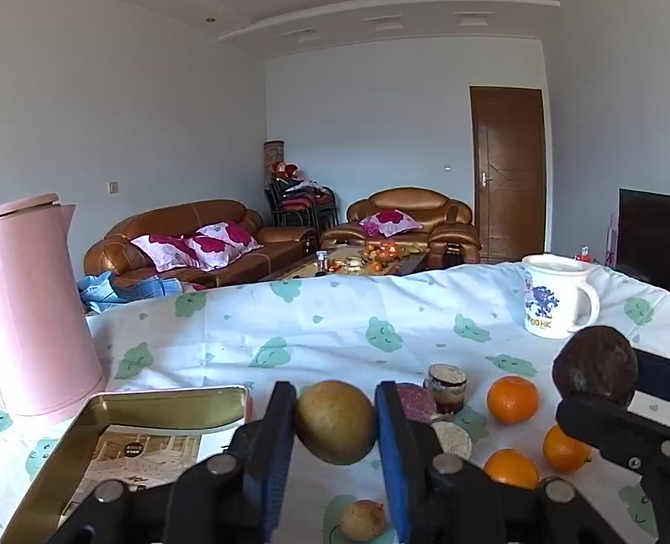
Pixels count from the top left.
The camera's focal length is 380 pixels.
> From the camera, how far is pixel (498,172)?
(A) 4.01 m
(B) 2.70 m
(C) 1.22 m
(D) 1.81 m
A
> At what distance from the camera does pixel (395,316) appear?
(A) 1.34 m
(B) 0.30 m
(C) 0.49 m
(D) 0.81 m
C
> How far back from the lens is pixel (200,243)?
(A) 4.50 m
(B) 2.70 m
B
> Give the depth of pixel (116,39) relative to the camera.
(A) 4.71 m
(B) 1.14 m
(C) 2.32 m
C
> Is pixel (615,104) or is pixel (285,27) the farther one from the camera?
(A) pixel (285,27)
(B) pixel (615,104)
A
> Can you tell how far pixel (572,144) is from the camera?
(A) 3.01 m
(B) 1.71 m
A
